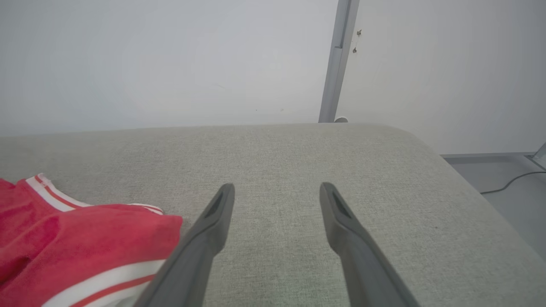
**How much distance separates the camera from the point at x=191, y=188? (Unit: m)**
Around 0.237 metres

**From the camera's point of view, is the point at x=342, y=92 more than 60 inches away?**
No

